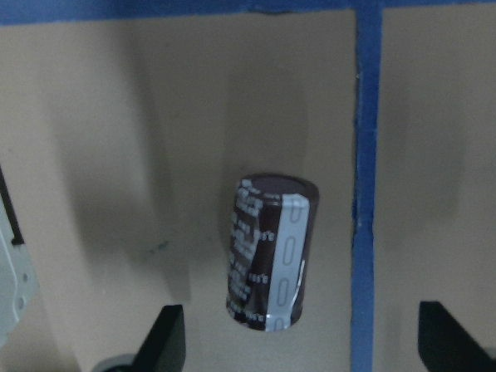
In the camera picture, the jaws need to travel toward the capacitor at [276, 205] by going up.
The left/right displacement of the capacitor relative to the tool tip is 0.010 m left.
